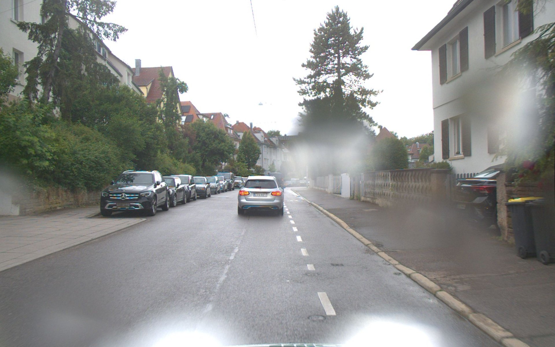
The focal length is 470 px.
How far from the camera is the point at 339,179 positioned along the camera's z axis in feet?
125

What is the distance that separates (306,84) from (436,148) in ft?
82.9

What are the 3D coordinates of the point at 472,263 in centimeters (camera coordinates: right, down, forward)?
(302, 140, 740)

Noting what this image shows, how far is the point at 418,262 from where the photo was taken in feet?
25.9

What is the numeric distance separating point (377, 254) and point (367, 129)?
39454 millimetres

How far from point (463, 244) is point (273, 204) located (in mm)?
8487

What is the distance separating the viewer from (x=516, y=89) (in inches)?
352

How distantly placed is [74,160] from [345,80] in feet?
101

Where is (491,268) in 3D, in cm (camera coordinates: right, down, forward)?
(315, 140, 701)

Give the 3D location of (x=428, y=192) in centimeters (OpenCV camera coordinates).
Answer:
(439, 63, 1401)

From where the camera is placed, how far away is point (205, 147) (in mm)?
62952

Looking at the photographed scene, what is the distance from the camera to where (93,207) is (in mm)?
20181

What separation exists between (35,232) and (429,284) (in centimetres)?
970

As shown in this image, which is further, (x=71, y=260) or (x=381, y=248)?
(x=381, y=248)

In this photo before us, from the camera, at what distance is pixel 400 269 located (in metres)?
7.65

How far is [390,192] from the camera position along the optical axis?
18601 mm

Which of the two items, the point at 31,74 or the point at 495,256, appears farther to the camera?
the point at 31,74

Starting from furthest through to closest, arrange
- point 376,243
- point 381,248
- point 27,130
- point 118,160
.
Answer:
point 118,160 → point 27,130 → point 376,243 → point 381,248

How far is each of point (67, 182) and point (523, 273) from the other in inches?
674

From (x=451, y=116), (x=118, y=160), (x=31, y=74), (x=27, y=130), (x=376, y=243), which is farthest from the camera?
(x=118, y=160)

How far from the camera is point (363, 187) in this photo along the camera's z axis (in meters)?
24.4

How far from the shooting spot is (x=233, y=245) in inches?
404

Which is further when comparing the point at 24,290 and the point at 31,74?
the point at 31,74
